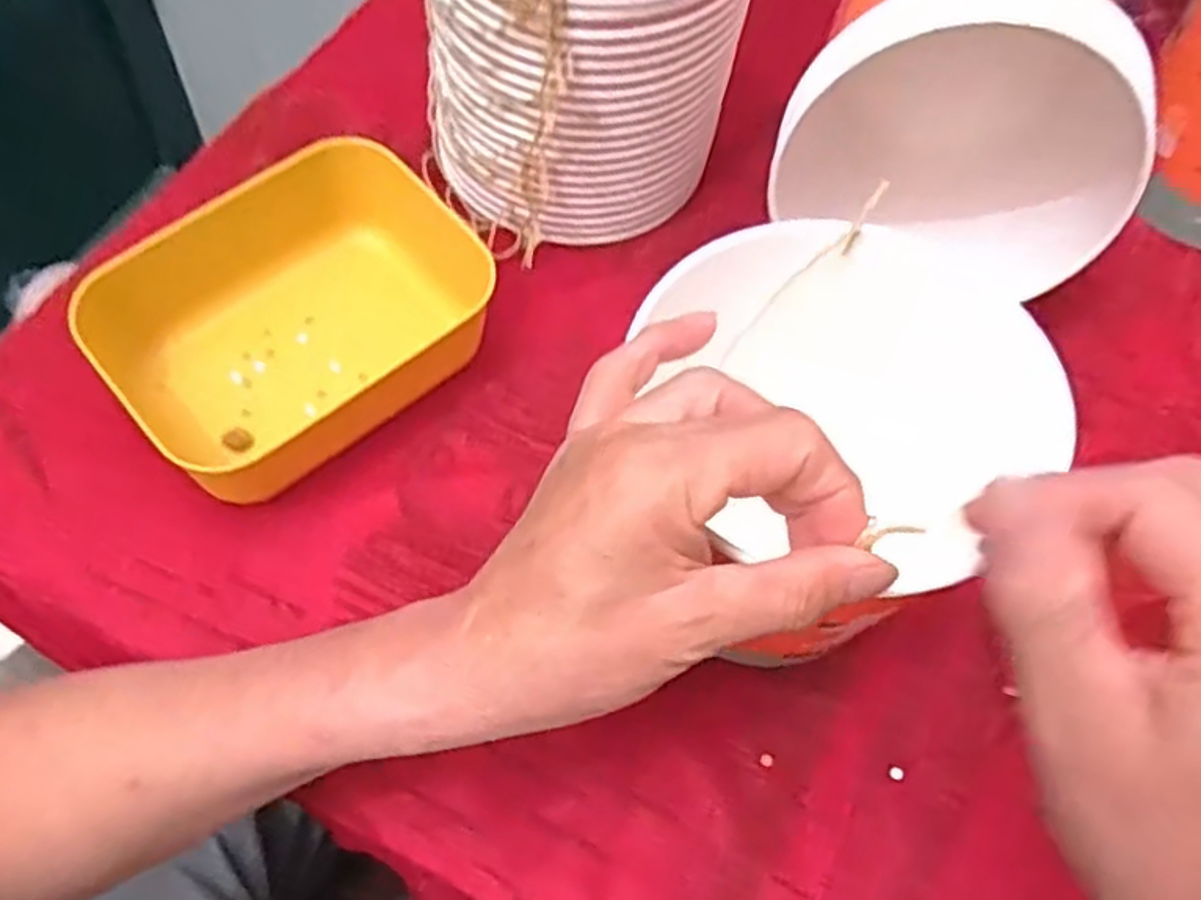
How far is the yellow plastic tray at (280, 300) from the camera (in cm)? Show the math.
Edges: (129, 417), (448, 204)
Physical span ≈ 20.0 cm
Span in pixels = √((448 - 129)² + (417 - 204)²) = 384 px
Focal length ≈ 890 px
Depth = focal length × physical span / span in pixels = 890 × 20.0 / 384 = 46.4 cm
